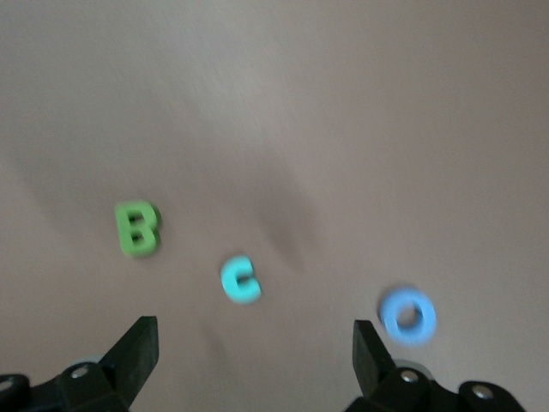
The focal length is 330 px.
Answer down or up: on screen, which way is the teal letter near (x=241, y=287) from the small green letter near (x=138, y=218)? down
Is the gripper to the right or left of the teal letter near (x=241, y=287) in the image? right
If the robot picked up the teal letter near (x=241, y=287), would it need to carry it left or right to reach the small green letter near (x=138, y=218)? left
